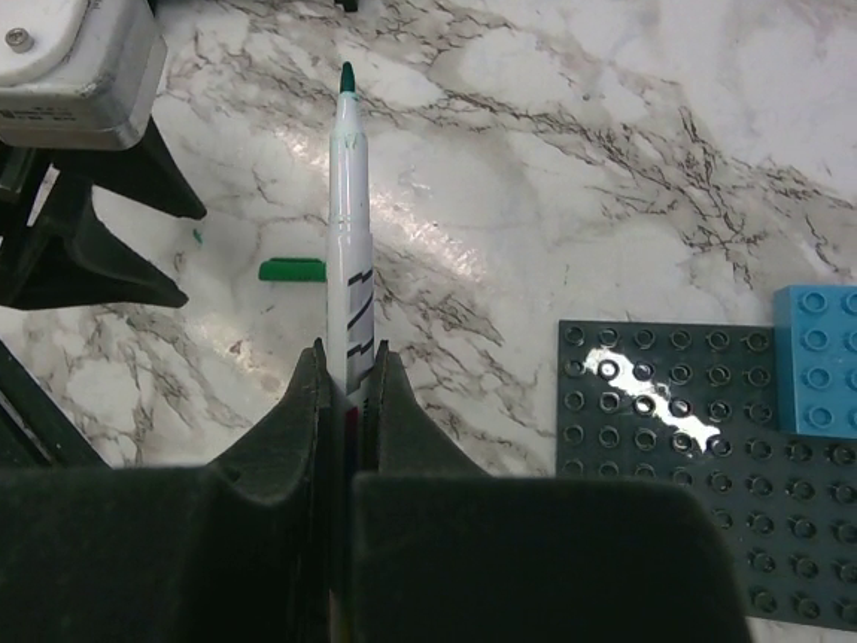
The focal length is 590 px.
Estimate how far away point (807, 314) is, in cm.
24.9
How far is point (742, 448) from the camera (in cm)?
26.3
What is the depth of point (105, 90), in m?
0.145
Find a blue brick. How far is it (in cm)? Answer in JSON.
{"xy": [816, 315], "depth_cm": 24.8}
